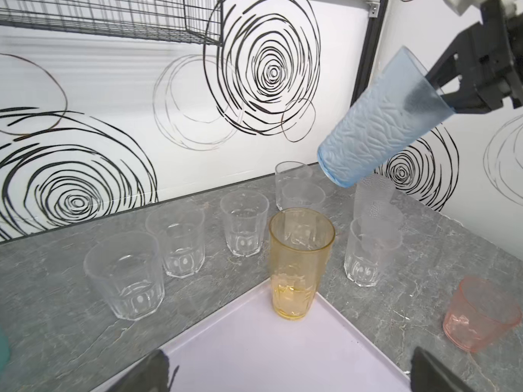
Prompt: What's the lateral misalignment of the tall blue tumbler located at (398, 109) relative to the jaws, in cm? Leave out the unit. Use signs: + is right.
Response: 11.0

Prompt: As the gripper's camera sees it, which way, up or down, to aim at the tall blue tumbler located at (398, 109)?
Response: up

Prompt: gripper pushed 45 cm where it points... still short of the tall blue tumbler located at (398, 109)? (Y/N)
Response: N

Prompt: In order to align with the pale lilac rectangular plastic tray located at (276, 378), should the arm translate left or right?
Response: left

